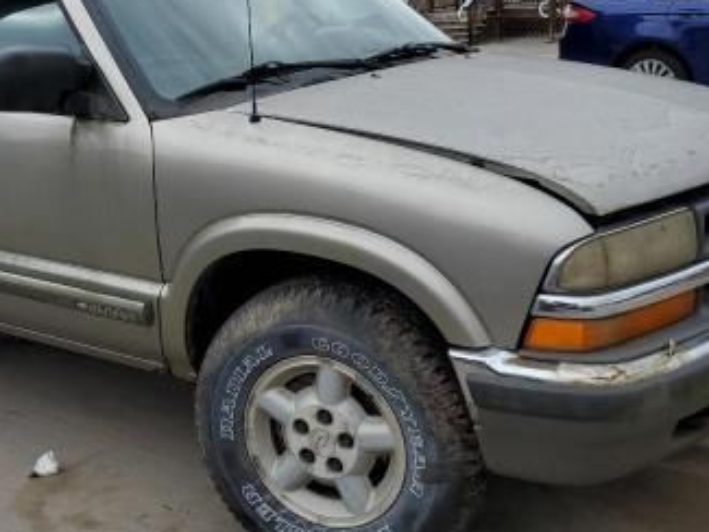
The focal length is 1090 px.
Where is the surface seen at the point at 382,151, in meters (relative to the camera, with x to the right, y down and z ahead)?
(0.07, -0.29, 2.77)

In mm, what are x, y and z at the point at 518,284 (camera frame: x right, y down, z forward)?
(368, 39, 2537)

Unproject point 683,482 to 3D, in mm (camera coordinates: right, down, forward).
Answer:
(999, 655, 3524)

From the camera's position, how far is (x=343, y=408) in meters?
2.89

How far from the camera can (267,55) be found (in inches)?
134

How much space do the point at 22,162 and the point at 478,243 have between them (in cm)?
158

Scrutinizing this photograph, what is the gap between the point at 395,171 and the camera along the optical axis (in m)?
2.70

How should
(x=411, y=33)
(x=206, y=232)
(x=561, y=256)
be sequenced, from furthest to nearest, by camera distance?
(x=411, y=33) > (x=206, y=232) > (x=561, y=256)

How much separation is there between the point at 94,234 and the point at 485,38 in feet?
55.8

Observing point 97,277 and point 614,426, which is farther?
point 97,277

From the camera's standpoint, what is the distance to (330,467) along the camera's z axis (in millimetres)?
2962

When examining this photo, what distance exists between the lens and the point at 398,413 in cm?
278

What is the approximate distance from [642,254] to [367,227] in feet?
2.11

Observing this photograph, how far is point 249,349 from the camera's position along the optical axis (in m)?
2.95

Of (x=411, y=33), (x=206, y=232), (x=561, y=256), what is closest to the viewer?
(x=561, y=256)

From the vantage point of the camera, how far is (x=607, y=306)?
2.55m

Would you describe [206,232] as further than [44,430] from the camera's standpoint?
No

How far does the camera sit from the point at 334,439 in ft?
9.59

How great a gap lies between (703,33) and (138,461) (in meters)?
7.67

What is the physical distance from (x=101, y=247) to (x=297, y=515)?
0.98 m

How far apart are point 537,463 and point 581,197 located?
0.63 metres

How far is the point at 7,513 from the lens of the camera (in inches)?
134

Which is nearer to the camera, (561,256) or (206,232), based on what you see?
(561,256)
